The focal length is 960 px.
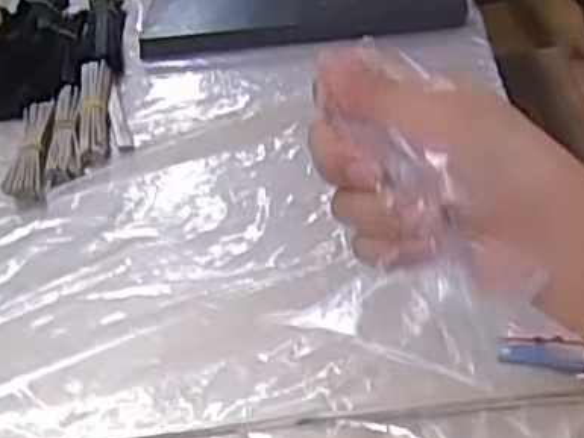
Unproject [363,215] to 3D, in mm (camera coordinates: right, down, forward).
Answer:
(27, -1, 369)

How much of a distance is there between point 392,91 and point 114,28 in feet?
1.867

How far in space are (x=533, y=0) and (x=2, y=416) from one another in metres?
1.737

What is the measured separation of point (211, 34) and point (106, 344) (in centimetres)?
36.0

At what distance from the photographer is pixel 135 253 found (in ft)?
2.163

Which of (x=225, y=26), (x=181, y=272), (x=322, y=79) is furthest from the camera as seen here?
(x=225, y=26)

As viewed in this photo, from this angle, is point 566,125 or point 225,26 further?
point 566,125

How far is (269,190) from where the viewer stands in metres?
0.700

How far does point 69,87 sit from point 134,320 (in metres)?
0.277

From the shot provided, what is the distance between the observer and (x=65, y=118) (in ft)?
2.549

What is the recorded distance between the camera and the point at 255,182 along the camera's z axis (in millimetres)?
713

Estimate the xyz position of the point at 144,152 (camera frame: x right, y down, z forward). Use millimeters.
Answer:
(-115, -53, 757)

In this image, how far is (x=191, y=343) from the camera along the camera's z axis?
1.925ft

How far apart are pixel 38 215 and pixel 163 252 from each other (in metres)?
0.108

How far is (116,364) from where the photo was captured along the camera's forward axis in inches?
23.04

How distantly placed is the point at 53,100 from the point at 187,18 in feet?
0.485

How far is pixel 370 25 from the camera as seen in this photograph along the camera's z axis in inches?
33.78

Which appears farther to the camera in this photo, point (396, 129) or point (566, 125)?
point (566, 125)

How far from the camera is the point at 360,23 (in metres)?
0.861

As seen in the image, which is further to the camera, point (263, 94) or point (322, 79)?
point (263, 94)

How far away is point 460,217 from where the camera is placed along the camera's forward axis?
13.53 inches

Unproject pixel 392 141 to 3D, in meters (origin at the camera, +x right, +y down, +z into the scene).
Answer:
(0.036, -0.028, 0.348)

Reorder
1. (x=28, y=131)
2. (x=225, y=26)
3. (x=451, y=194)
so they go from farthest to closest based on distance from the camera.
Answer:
(x=225, y=26) → (x=28, y=131) → (x=451, y=194)
